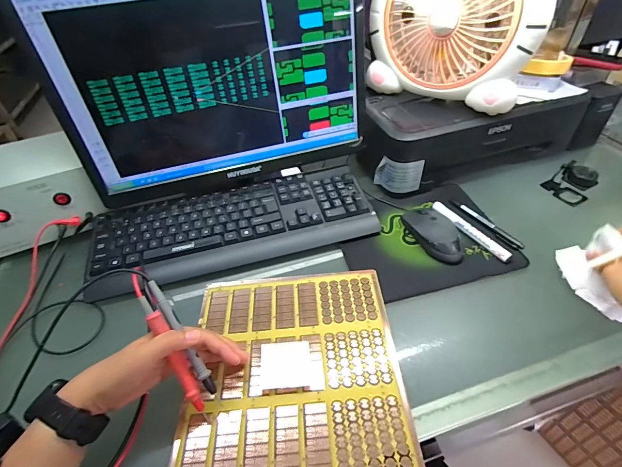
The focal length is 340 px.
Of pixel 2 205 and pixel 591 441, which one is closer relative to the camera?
pixel 2 205

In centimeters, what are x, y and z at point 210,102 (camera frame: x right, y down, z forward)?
(-14.5, -18.9, 49.3)

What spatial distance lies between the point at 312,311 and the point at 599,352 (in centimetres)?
34.0

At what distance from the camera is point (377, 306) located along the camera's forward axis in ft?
1.457

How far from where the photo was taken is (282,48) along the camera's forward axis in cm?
48.5

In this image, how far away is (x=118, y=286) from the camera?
18.76 inches

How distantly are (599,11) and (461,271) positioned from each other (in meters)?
1.466

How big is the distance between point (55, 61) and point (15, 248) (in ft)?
0.915

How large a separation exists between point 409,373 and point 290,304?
44.1 centimetres

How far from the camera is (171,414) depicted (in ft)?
1.225

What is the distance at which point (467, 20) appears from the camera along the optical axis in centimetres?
48.9

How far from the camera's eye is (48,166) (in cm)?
59.9

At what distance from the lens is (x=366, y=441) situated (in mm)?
338

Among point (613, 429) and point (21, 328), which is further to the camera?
point (613, 429)

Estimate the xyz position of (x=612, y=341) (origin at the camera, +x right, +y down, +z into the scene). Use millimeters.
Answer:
(360, 128, 406)

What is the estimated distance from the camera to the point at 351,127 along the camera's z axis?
0.578m

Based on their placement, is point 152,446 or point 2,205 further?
point 2,205

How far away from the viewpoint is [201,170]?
53.7 centimetres

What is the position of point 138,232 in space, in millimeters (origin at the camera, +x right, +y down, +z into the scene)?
(-260, -2, 517)

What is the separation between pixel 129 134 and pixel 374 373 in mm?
788

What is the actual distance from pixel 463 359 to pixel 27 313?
0.774m

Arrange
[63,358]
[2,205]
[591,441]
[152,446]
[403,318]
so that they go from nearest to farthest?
[152,446], [63,358], [2,205], [403,318], [591,441]

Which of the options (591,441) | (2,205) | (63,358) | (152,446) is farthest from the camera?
(591,441)
